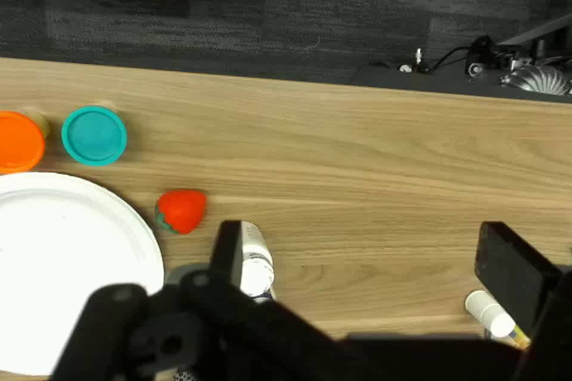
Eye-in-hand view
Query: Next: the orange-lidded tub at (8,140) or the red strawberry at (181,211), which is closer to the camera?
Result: the orange-lidded tub
